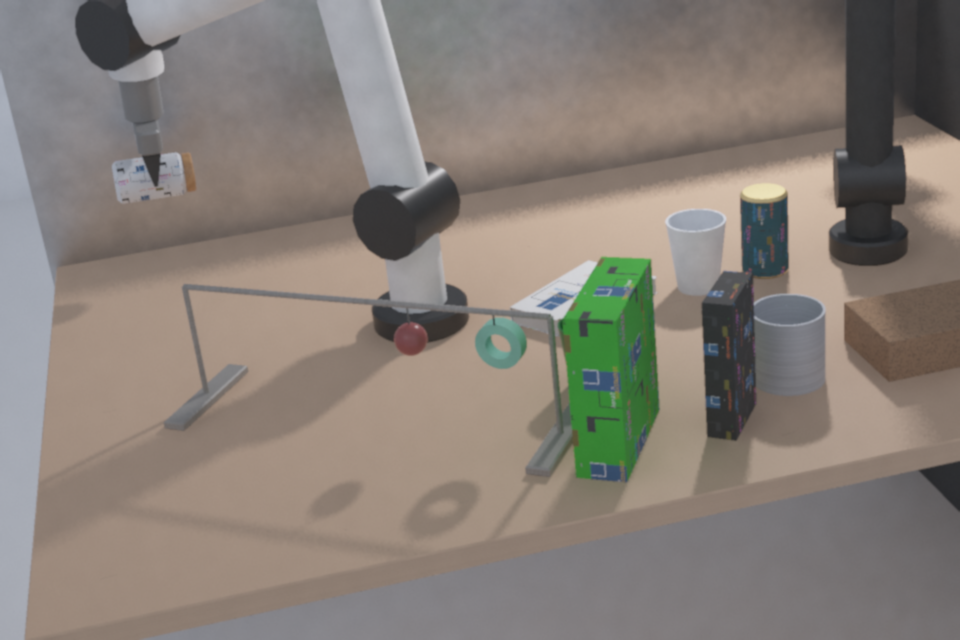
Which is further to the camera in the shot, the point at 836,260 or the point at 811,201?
the point at 811,201

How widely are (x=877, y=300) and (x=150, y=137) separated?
1.041 meters

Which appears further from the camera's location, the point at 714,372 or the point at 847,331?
the point at 847,331

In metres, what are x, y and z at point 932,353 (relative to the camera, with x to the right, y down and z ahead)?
(0.547, 0.041, 1.798)

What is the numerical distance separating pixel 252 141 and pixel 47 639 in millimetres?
1084

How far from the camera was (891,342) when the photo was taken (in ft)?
5.833

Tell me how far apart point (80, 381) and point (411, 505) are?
0.608m

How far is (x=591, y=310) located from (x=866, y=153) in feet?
2.134

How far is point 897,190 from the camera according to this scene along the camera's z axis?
6.757 feet

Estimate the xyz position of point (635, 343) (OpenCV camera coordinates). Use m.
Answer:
(0.174, 0.026, 1.659)

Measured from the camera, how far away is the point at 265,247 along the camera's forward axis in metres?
2.400

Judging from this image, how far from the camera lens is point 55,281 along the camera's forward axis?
236.6 cm

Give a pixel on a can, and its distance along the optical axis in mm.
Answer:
(764, 230), 2063 mm

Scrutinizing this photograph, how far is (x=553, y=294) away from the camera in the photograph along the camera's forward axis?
81.38 inches

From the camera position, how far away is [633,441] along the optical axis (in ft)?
5.495

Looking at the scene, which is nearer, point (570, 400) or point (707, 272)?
point (570, 400)

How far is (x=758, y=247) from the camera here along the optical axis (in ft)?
6.814

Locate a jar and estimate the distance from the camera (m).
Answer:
[141,182], 2.209 m

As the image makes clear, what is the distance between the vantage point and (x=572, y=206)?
2.424 meters
